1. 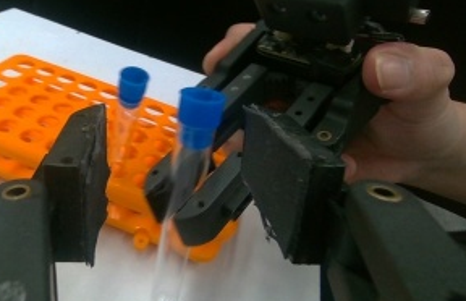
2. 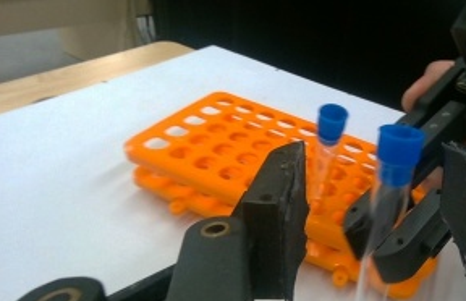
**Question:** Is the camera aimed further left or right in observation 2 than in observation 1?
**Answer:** left

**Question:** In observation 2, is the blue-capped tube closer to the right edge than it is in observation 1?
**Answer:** yes

